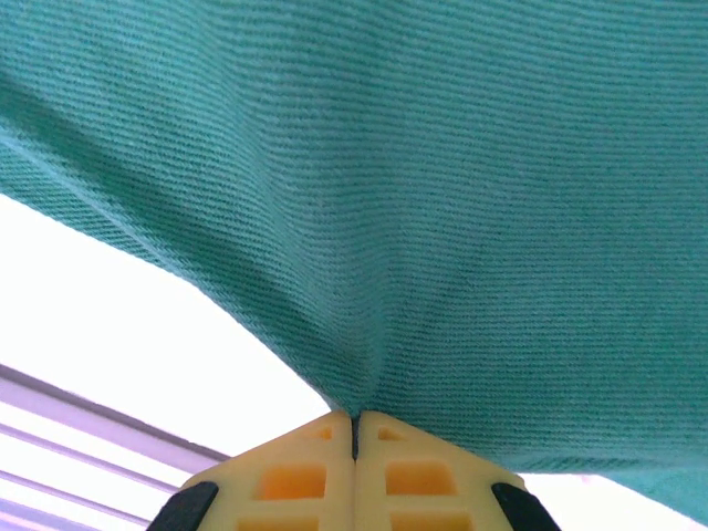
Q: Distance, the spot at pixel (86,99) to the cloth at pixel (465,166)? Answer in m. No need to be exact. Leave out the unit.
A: 0.08
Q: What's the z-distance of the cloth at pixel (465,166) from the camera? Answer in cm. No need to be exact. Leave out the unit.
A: 10
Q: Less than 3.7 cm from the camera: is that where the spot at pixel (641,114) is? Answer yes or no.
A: No.
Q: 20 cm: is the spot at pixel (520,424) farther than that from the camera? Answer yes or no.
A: No.
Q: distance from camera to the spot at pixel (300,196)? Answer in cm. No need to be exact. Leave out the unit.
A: 9
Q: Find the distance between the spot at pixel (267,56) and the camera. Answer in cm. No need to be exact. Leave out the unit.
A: 8
